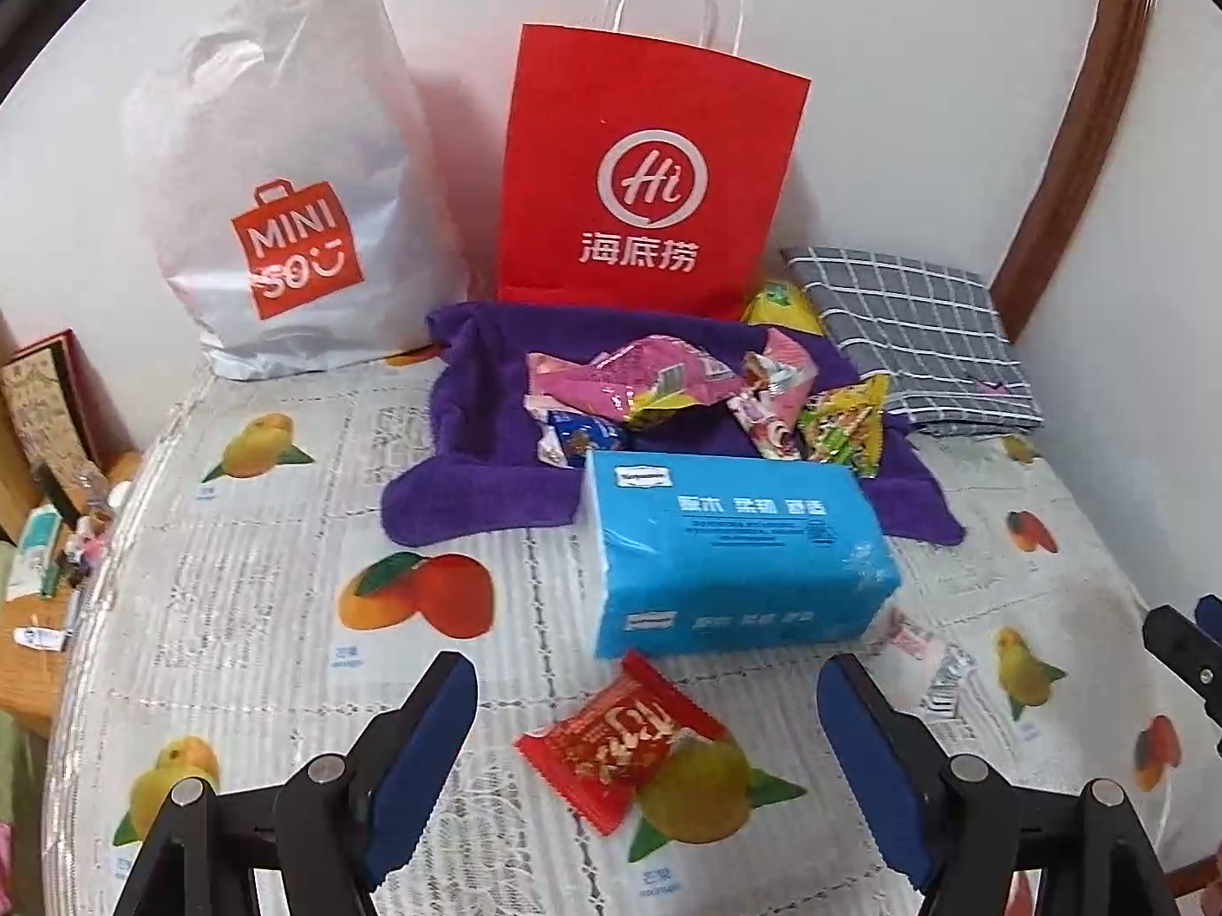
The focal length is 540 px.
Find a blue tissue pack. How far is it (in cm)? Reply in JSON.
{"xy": [715, 553], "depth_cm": 23.2}
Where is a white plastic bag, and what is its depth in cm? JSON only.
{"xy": [277, 150], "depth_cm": 21.3}
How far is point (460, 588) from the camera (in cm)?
26.0
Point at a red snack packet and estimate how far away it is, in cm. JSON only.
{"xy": [600, 753], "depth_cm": 19.8}
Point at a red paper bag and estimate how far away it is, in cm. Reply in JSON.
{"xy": [648, 154], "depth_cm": 33.0}
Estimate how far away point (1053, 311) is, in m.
0.555
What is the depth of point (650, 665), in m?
0.231
